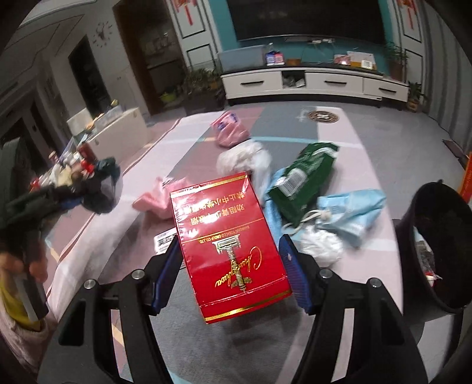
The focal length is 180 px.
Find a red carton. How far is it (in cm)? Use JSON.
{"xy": [229, 236], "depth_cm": 10.8}
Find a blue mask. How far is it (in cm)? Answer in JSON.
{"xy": [351, 211], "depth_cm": 15.1}
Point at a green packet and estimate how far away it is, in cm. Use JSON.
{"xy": [304, 180], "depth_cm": 19.3}
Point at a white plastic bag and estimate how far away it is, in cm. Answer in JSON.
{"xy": [243, 159], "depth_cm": 24.0}
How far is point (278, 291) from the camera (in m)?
0.094
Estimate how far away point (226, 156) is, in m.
0.249
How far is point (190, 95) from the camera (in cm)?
179.7
